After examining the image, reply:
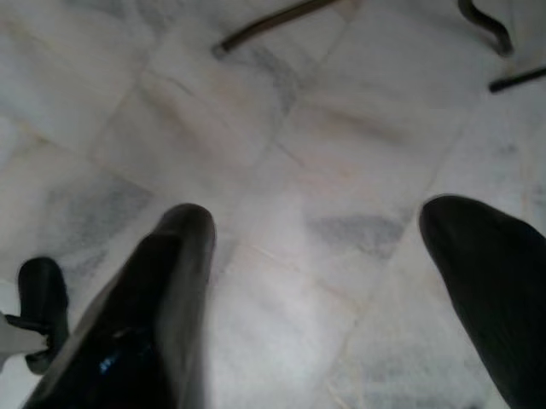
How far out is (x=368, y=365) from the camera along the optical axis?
0.658 meters

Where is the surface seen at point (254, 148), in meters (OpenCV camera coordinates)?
(-0.034, -0.099, 0.668)

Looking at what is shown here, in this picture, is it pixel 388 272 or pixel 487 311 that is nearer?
pixel 487 311

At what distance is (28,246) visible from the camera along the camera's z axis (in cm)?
59.7

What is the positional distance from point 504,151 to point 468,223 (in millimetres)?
841

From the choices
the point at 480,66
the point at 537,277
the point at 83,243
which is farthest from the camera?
the point at 480,66

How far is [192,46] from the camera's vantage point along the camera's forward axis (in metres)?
0.665

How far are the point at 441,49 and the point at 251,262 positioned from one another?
0.673 meters

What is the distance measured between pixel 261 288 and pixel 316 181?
230mm

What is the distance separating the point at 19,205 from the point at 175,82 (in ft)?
1.154

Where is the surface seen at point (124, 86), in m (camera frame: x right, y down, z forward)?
(-0.277, -0.212, 0.644)

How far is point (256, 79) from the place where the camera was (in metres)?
0.676

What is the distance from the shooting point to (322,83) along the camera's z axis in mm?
699

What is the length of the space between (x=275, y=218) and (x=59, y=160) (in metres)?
0.405

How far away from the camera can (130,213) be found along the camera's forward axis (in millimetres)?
622

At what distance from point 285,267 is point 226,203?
16.6 centimetres

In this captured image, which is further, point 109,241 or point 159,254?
point 109,241

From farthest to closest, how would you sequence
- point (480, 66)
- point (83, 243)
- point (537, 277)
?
point (480, 66), point (83, 243), point (537, 277)

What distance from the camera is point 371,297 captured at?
67.3 centimetres

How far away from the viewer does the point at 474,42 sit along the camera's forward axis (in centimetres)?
83.5

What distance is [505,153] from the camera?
0.768 metres

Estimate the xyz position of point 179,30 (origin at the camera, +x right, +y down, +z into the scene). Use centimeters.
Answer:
(-17.9, -32.7, 66.5)
